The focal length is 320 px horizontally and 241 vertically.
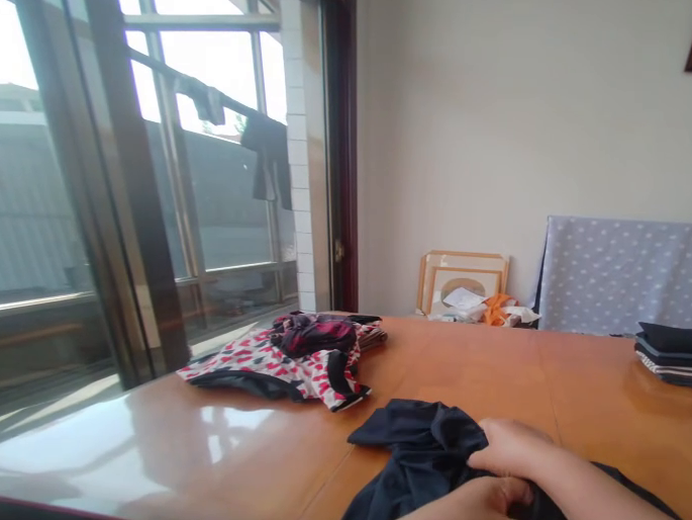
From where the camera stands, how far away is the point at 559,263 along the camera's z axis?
124.6 cm

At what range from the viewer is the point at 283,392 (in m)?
0.620

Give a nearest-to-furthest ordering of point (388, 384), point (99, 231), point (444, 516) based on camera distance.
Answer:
point (444, 516), point (388, 384), point (99, 231)

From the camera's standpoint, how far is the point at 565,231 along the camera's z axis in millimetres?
1219

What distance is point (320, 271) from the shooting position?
1.844 metres

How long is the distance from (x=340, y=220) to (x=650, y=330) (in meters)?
1.401

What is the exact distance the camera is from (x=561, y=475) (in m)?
0.233

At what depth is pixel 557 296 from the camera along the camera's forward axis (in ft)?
4.204

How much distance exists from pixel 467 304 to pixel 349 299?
0.636 m

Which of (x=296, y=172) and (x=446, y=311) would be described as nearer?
(x=446, y=311)

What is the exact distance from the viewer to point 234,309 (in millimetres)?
2103

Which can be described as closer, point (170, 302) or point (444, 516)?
point (444, 516)

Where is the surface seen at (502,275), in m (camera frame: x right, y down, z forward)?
(0.811, 0.095, 1.575)

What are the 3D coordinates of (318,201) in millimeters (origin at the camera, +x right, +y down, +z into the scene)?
(-97, -353, 1708)

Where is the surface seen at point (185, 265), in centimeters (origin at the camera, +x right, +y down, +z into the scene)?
(-113.1, 8.8, 311.3)

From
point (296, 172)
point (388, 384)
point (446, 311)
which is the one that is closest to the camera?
point (388, 384)

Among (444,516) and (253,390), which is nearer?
(444,516)

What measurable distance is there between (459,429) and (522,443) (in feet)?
0.421

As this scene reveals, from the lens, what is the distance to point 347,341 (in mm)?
742

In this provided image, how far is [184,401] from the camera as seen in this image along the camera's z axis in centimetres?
70.8

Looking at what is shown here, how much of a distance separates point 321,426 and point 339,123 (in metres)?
1.546

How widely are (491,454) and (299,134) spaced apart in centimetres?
171.6

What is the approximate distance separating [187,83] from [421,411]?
2430 millimetres
